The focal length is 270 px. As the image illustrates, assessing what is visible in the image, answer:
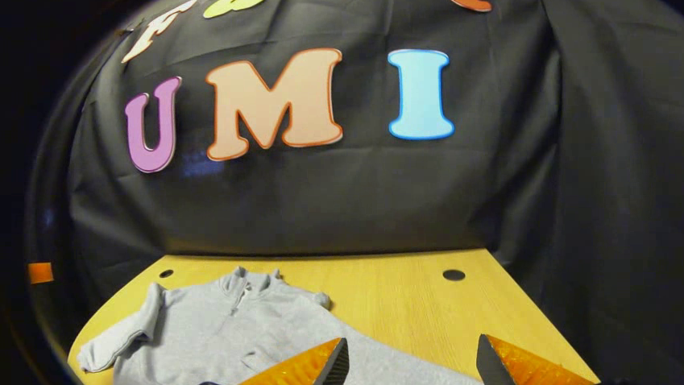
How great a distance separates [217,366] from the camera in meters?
0.28

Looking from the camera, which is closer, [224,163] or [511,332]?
[511,332]

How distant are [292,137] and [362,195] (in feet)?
0.84

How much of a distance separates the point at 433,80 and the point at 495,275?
61.0 centimetres

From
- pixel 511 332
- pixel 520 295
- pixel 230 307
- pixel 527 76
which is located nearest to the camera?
pixel 511 332

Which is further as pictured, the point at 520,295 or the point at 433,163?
the point at 433,163

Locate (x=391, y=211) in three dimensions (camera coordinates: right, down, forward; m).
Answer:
(0.128, 0.056, 0.667)

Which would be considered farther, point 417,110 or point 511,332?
point 417,110

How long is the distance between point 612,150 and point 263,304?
96.0cm

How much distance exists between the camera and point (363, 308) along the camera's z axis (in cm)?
42.7

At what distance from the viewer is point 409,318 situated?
1.248 ft

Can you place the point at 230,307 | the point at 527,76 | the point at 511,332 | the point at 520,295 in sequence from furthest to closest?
the point at 527,76 > the point at 230,307 > the point at 520,295 > the point at 511,332

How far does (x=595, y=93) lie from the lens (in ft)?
1.44

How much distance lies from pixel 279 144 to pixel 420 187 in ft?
1.30

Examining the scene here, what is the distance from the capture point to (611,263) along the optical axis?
1.245 ft

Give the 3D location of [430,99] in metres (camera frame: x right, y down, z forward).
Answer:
(0.223, -0.301, 0.647)

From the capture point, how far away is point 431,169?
65.6 centimetres

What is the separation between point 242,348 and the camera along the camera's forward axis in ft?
1.06

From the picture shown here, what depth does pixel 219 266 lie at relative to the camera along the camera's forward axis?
0.69 metres

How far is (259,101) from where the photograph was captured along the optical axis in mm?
645

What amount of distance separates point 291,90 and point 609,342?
1202 mm

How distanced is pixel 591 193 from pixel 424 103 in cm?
57.4

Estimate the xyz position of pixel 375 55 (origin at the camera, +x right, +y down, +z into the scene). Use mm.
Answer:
(61, -449, 643)
